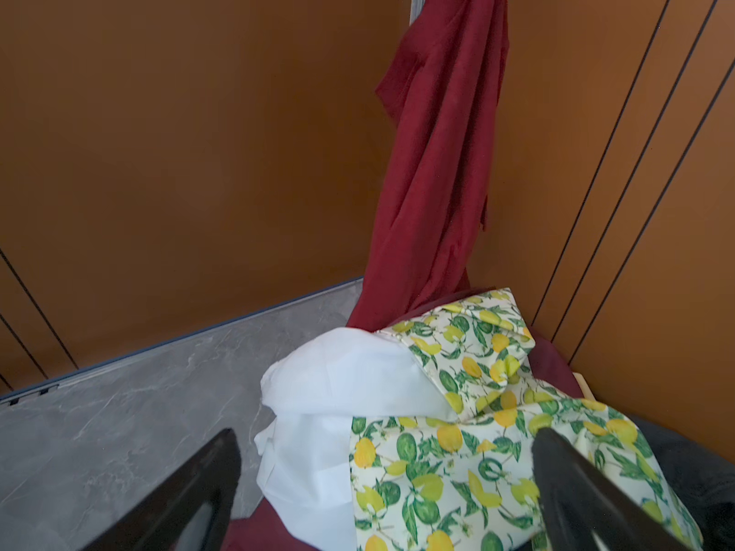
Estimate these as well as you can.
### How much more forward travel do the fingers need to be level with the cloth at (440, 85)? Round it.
It's 9 inches.

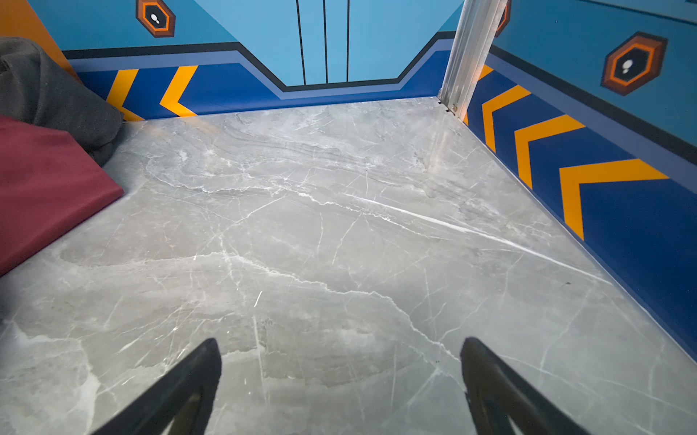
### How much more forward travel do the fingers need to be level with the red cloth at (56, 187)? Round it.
It's 6 inches.

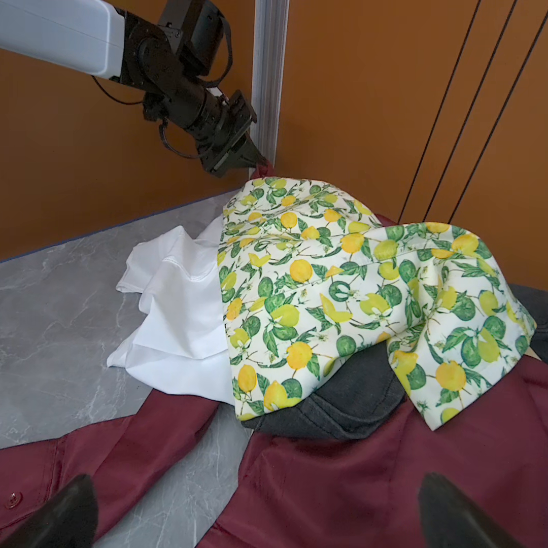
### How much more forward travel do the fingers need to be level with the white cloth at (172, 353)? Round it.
It's 9 inches.

